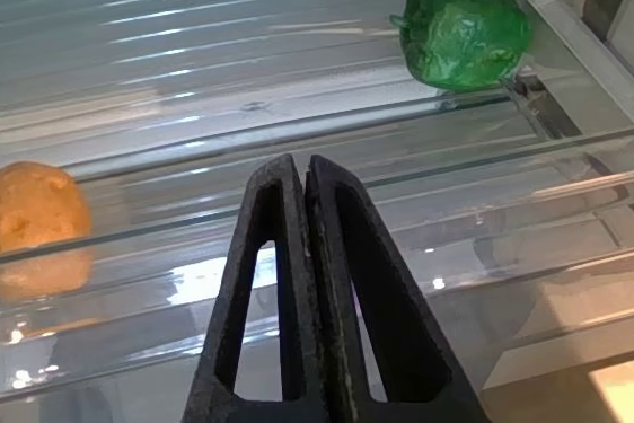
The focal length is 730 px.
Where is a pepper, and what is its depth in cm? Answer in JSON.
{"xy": [460, 24], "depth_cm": 45.8}
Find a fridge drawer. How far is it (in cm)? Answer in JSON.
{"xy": [99, 50], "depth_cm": 54.1}
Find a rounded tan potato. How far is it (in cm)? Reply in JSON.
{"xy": [29, 213], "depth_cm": 36.2}
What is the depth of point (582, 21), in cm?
49.0
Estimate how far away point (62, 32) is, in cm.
54.8
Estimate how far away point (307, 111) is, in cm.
53.1
